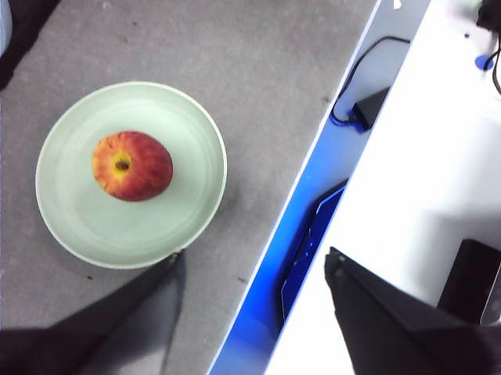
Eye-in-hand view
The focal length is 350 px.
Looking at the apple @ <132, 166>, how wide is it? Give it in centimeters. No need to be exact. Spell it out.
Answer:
Eight centimetres
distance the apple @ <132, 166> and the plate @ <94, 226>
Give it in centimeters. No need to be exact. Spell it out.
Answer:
Ten centimetres
